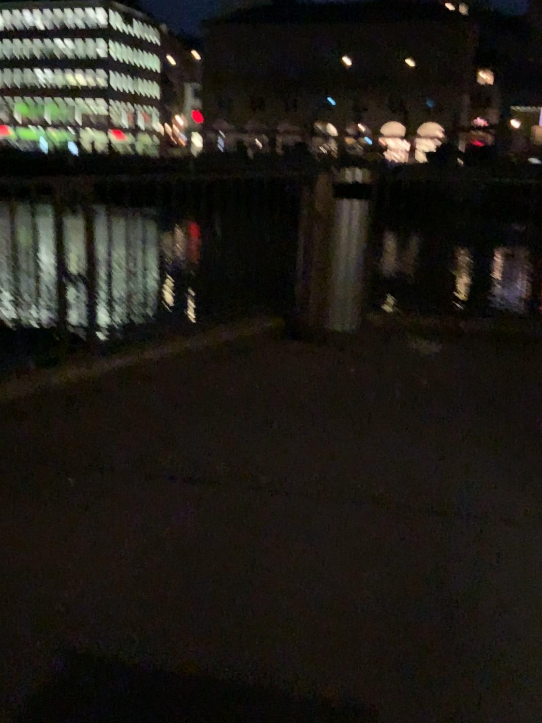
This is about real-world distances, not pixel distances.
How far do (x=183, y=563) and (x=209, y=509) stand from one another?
0.37 metres

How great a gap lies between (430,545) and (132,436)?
151 centimetres

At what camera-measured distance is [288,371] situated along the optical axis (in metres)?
4.58

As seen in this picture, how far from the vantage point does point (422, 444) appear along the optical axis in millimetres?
3589

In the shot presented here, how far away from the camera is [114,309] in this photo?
432 cm

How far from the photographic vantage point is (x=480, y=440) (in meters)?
3.67

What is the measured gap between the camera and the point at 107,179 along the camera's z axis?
407cm

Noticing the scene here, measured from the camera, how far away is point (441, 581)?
2.45 m

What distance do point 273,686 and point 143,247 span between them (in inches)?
115

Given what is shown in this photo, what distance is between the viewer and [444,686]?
1995mm

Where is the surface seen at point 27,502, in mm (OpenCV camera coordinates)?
(-912, 525, 2886)

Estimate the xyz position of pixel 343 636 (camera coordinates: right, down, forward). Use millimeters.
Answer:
(199, 761, 2194)

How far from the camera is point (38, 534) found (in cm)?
266

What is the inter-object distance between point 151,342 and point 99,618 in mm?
2575

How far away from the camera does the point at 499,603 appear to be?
7.67 feet

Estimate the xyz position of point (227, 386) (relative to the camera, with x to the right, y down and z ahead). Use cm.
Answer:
(-25, 13, 429)
